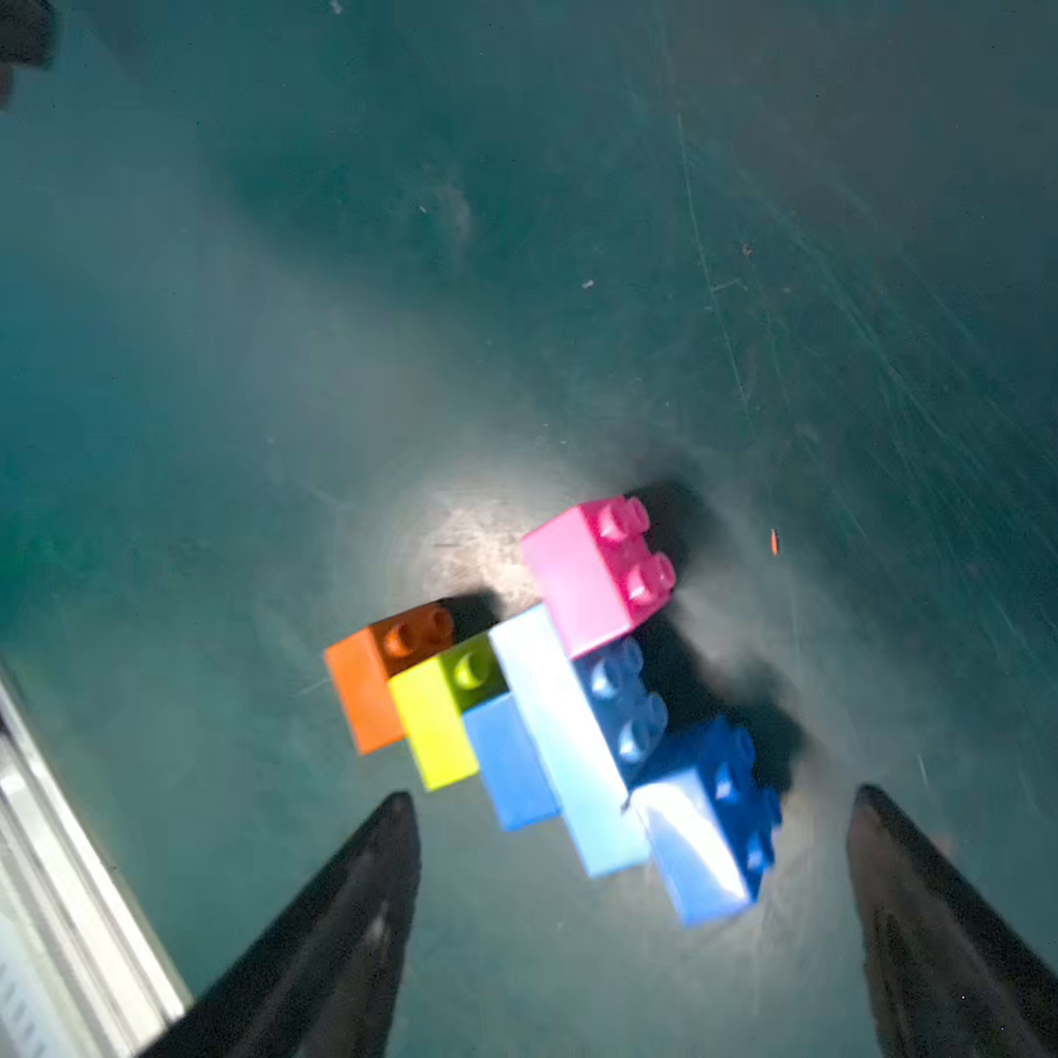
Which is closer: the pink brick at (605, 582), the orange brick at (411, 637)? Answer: the pink brick
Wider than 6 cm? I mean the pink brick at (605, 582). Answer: no
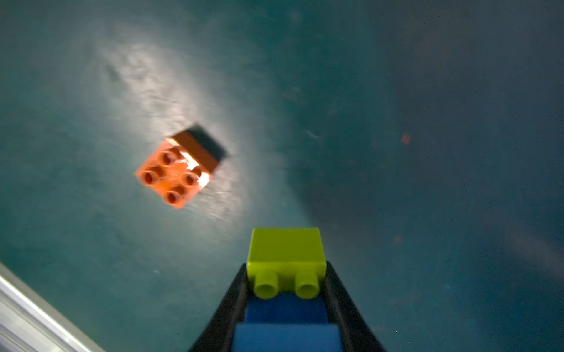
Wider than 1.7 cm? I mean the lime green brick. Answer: yes
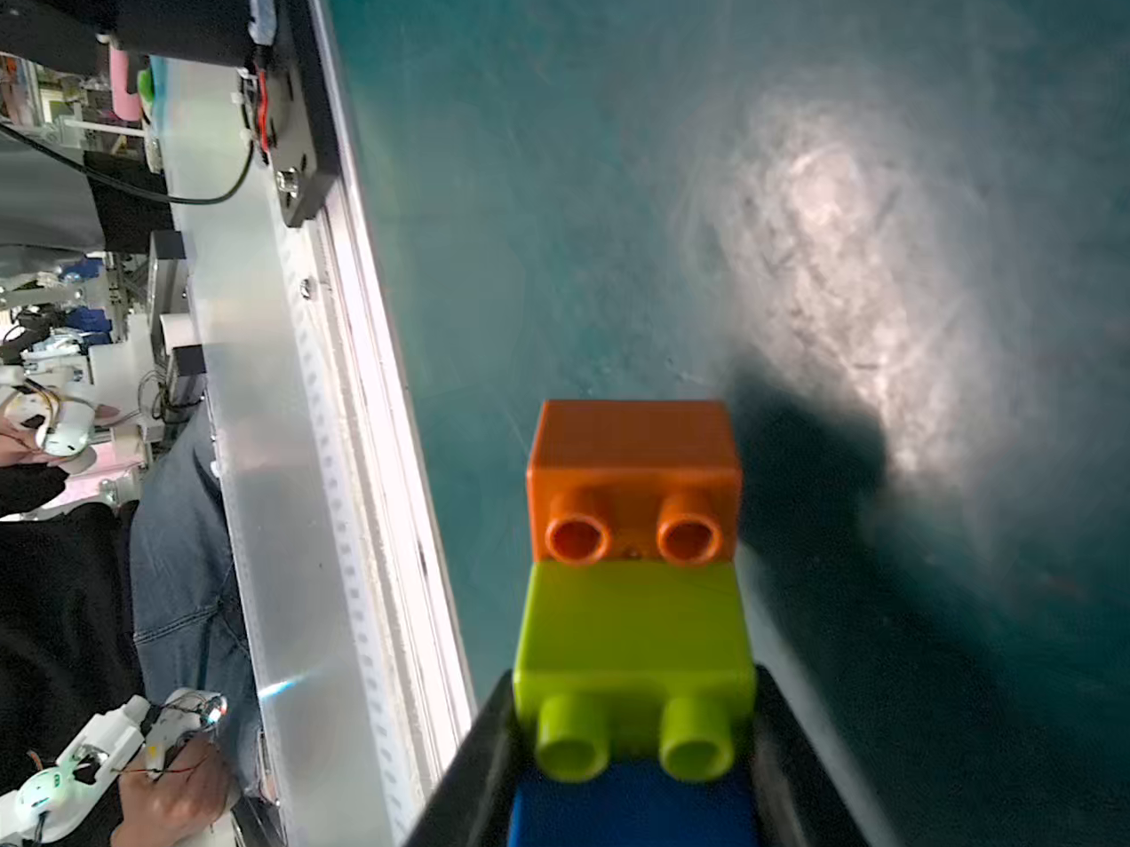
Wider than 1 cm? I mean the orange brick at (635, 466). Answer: yes
